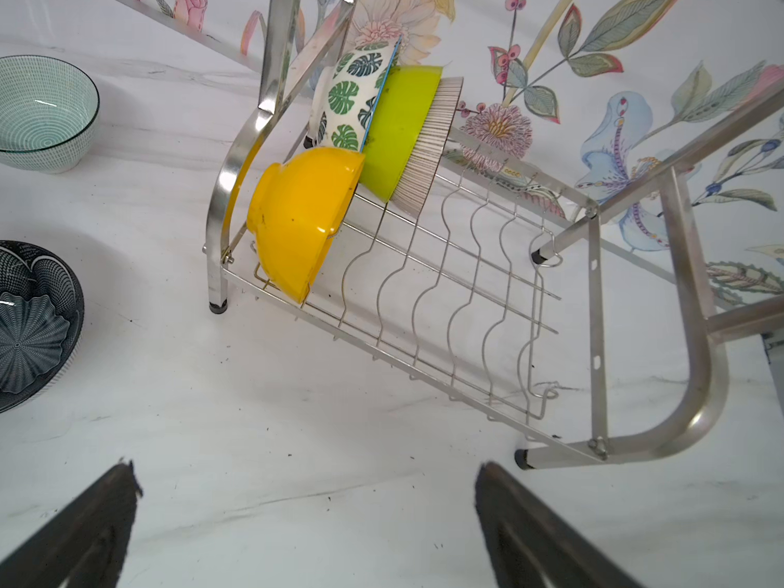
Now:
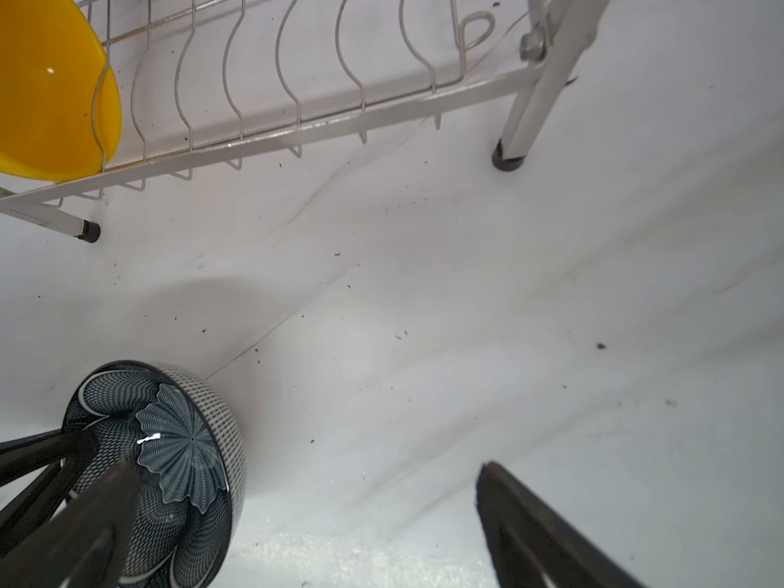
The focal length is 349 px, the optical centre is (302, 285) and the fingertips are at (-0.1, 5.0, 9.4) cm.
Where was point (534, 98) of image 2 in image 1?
[577, 462]
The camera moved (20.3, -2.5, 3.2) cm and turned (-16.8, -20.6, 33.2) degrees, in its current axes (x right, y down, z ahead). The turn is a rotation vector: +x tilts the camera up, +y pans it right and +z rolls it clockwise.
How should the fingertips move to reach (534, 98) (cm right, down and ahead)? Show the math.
In image 1: (577, 462)
Lens distortion: small
Without the rotation = (577, 462) rotated by (16.8, 20.6, -33.2) degrees = (911, 107)
Shift in x = 911 − 534 = 377 px
Pixels from centre = 911 − 302 = 609 px
Depth = (focal length × move right − pixels from centre × move ahead) / shift = (349 × 20.3 − 609 × 3.2) / 377 = (7084.7 − 1948.8) / 377 = 5135.9 / 377 = 13.6 cm
Right of the camera ≈ 9.1 cm
Down from the camera ≈ -6.8 cm
From the fingertips = (right, down, depth) − fingertips = (9.1, -6.8, 13.6) − (-0.1, 5.0, 9.4) = (9.2, -11.8, 4.2) cm
Between the fingers? no
